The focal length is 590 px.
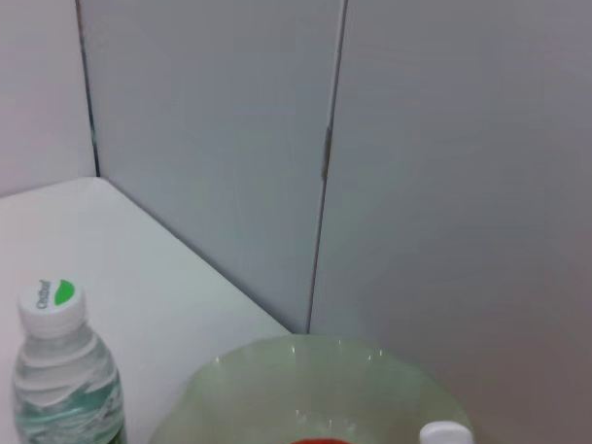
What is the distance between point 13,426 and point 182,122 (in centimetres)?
31.0

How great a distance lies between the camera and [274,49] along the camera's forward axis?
0.459 meters

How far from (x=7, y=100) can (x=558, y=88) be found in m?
0.602

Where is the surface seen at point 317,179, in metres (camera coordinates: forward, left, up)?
(0.471, -0.017, 0.034)

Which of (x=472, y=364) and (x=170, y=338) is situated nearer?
(x=472, y=364)

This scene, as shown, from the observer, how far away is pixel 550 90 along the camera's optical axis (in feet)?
1.018

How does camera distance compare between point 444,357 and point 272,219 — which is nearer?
point 444,357

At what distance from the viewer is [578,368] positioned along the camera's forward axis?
1.143 ft

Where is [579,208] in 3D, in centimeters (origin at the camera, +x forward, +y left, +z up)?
(31.8, -15.3, 0.7)

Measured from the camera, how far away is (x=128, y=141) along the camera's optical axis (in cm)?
70.2

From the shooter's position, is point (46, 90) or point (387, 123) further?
point (46, 90)

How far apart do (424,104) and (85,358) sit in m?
0.250

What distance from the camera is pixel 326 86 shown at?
43.1cm

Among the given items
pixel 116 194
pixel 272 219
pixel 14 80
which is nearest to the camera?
pixel 272 219

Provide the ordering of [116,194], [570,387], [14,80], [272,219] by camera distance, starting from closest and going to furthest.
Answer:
1. [570,387]
2. [272,219]
3. [14,80]
4. [116,194]

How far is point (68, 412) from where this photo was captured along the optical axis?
1.060 ft

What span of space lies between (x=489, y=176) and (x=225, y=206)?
0.986ft

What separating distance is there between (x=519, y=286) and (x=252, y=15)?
0.934ft

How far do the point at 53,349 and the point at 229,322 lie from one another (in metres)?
0.265

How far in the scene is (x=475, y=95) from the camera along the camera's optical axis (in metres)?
0.343

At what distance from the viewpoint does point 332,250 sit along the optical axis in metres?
0.484

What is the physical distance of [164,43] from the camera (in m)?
0.574

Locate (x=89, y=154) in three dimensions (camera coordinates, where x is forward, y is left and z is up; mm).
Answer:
(783, 271, 88)
